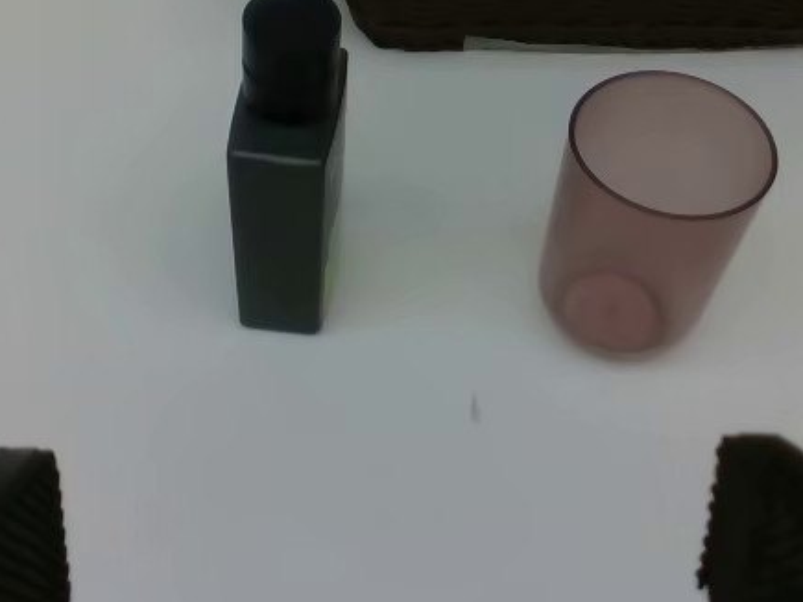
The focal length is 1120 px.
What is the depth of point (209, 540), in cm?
38.7
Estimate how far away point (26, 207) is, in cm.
48.1
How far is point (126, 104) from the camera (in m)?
0.522
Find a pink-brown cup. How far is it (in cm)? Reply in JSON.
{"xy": [667, 174], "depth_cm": 41.5}
